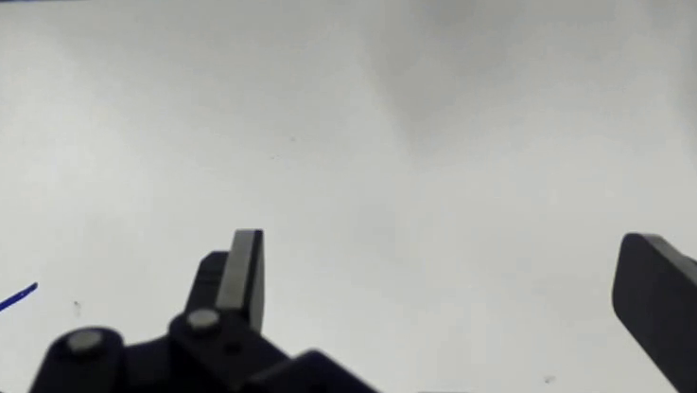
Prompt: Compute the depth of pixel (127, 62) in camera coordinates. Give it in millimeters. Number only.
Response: 196

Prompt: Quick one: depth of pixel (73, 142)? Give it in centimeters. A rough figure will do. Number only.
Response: 21

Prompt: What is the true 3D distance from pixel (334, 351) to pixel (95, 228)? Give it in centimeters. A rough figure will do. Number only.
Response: 10

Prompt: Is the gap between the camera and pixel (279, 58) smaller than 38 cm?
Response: Yes.

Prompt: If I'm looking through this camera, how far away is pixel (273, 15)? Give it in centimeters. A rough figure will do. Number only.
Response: 19

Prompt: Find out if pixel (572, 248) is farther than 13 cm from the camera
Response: Yes.

